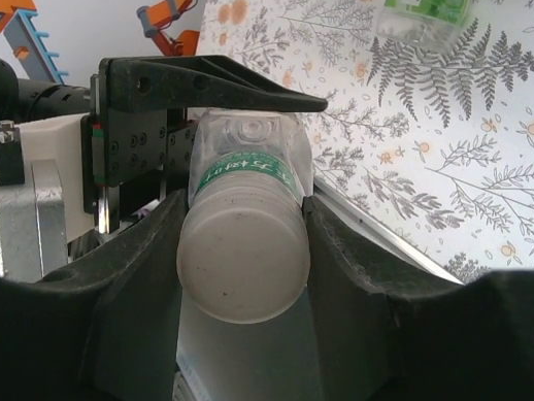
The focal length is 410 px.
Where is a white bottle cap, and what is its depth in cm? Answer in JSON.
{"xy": [243, 248], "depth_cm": 11.6}
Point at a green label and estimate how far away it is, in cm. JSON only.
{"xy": [264, 163], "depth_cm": 15.0}
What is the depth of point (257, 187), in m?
0.13
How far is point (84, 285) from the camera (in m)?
0.07
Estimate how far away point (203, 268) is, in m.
0.12
